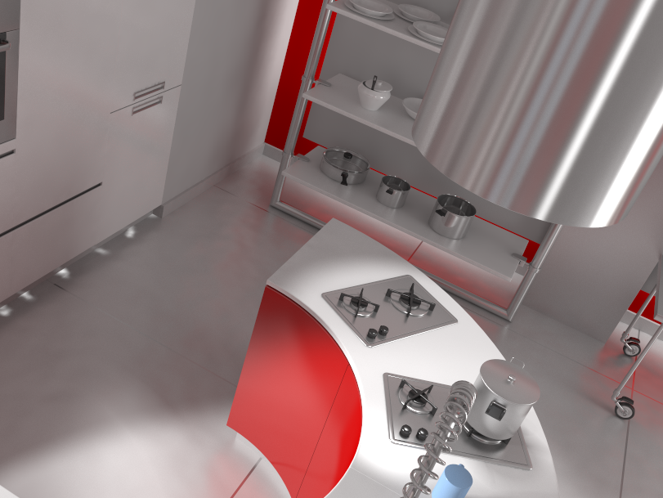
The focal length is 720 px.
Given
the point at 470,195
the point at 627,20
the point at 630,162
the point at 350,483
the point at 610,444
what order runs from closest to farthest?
the point at 627,20
the point at 630,162
the point at 350,483
the point at 610,444
the point at 470,195

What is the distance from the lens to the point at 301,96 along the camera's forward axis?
14.3ft

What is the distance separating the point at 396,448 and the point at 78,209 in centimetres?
214

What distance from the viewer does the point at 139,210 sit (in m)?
4.08

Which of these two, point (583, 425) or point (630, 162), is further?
point (583, 425)

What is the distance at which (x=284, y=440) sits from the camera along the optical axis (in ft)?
9.31

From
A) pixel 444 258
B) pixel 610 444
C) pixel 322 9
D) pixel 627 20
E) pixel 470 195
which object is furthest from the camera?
pixel 444 258

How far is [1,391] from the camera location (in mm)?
2974

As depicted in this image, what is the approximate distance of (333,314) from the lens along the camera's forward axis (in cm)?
257

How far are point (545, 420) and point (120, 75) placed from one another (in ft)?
8.94

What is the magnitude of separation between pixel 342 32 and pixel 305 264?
2.20 meters

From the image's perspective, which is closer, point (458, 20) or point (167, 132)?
point (458, 20)

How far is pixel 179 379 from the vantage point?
3313mm

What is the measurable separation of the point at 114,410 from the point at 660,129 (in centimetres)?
236

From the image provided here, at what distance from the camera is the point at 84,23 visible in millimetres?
2951

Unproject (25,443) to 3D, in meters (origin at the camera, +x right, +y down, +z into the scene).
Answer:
(-1.20, 0.77, 2.80)

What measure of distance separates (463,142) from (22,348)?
2304mm

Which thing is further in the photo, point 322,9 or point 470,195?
point 470,195

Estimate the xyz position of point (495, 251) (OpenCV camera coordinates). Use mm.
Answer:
(950, 15, 4262)

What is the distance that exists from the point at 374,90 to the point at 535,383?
2285mm

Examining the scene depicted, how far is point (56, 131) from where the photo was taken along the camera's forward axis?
3.09m

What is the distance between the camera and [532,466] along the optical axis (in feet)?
7.27

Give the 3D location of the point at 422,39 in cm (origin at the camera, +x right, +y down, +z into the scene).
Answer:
(46, -107, 374)
